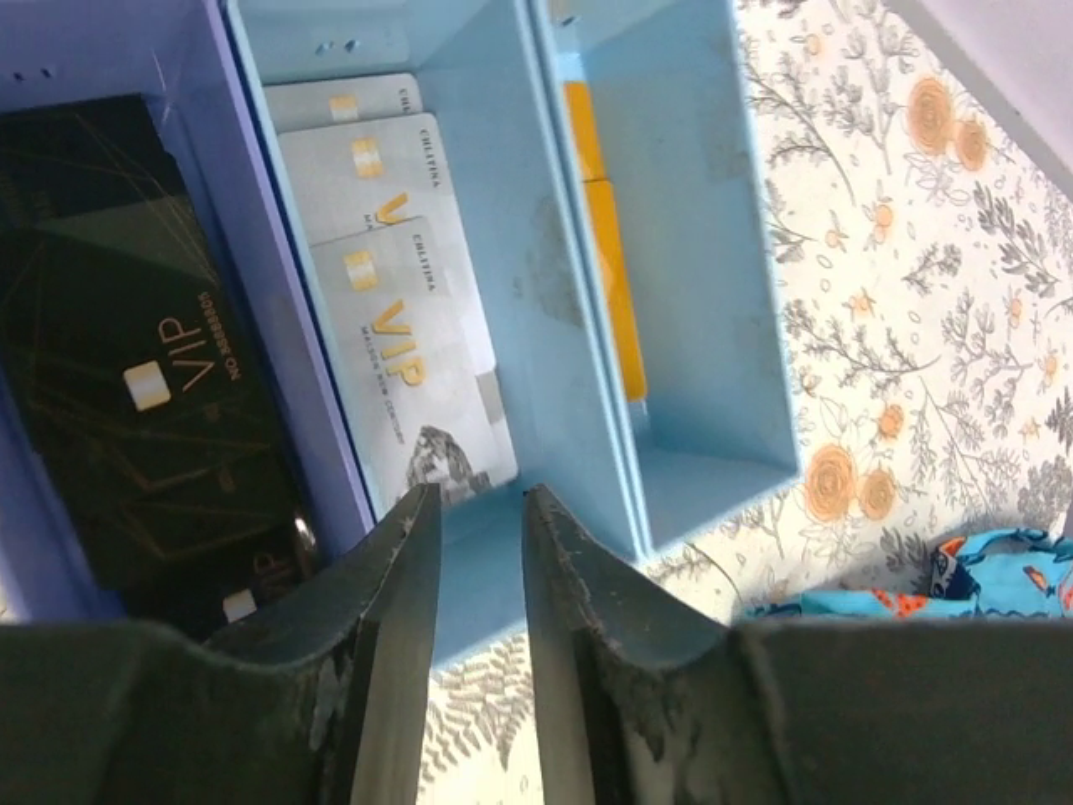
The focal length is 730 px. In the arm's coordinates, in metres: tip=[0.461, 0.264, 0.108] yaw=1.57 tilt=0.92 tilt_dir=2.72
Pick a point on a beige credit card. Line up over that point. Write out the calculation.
Beige credit card: at (430, 436)
Where the gripper would land: (354, 456)
Offset right in the image ≈ 0.026 m
Offset up in the image ≈ 0.004 m
Image right, in the arm's axes = (cos(yaw), sin(yaw)) = (cos(1.57), sin(1.57)) = (0.001, 1.000)
Image up, in the arm's axes = (-sin(yaw), cos(yaw)) = (-1.000, 0.001)
Move = offset right · image right + offset up · image up = 0.026 · (0.001, 1.000) + 0.004 · (-1.000, 0.001) = (-0.004, 0.026) m
Target = tip + move = (0.461, 0.264) + (-0.004, 0.026) = (0.457, 0.290) m
Distance to move = √((-0.004)² + 0.026²) = 0.026 m
Lined up to begin with (within 0.02 m)? 0.026 ≥ 0.02, so no
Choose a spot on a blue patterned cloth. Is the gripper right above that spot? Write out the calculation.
Blue patterned cloth: at (1006, 574)
Where the gripper would land: (354, 456)
Offset right in the image ≈ 0.385 m
Offset up in the image ≈ -0.093 m
Image right, in the arm's axes = (cos(yaw), sin(yaw)) = (cos(1.57), sin(1.57)) = (0.001, 1.000)
Image up, in the arm's axes = (-sin(yaw), cos(yaw)) = (-1.000, 0.001)
Move = offset right · image right + offset up · image up = 0.385 · (0.001, 1.000) + (-0.093) · (-1.000, 0.001) = (0.093, 0.385) m
Target = tip + move = (0.461, 0.264) + (0.093, 0.385) = (0.554, 0.649) m
Distance to move = √(0.093² + 0.385²) = 0.396 m
Lined up (within 0.02 m)? 0.396 ≥ 0.02, so no
